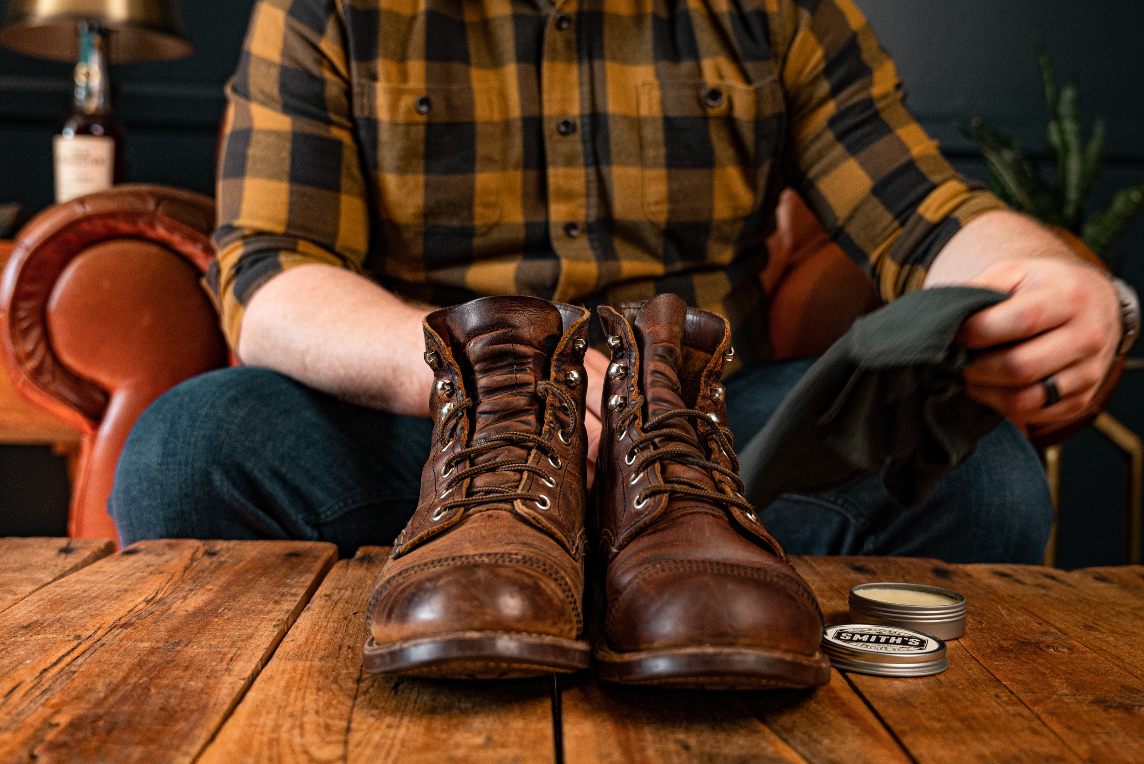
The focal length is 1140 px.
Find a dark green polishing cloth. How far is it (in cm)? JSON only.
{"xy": [879, 406], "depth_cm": 76.4}
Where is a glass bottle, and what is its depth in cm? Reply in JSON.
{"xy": [89, 125], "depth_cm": 152.5}
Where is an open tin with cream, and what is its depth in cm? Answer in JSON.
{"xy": [910, 607], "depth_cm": 63.5}
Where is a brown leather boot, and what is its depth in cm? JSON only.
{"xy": [689, 521], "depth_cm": 61.1}
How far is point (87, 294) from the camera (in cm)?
113.9
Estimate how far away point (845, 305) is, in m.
1.22
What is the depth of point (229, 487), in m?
0.88
